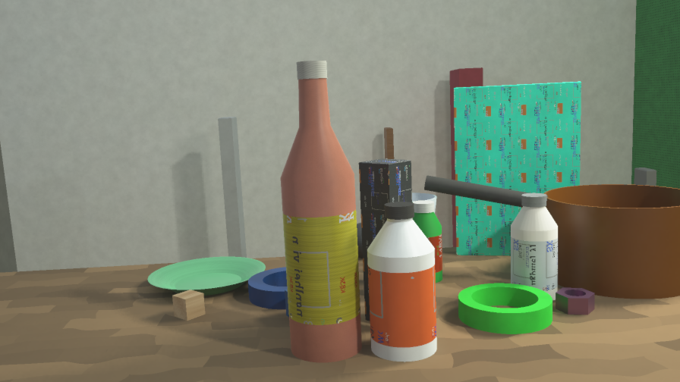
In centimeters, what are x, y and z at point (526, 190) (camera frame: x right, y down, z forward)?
(29.3, -0.1, 94.5)

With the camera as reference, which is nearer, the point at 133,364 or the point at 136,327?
the point at 133,364

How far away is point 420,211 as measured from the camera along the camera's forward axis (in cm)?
83.9

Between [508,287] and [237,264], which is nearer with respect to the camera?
[508,287]

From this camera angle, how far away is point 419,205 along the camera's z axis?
839 mm

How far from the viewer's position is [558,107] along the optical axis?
914mm

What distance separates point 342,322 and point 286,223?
115mm

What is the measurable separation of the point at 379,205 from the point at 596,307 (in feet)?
0.973

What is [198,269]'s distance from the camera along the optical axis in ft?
3.087

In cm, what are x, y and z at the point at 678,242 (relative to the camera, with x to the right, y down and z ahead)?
(41.5, 6.4, 73.5)

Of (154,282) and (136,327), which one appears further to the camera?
(154,282)

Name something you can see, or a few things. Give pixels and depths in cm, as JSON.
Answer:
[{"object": "plate", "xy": [206, 274], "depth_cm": 92.8}, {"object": "bottle", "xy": [320, 231], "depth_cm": 58.7}, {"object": "nut", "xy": [574, 301], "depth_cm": 70.1}]

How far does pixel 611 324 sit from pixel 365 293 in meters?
0.277

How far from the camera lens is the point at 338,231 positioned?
0.592 m

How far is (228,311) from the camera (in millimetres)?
772

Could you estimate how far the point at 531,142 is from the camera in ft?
3.055

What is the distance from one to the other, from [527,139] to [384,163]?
0.363m

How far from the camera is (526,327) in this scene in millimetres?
656
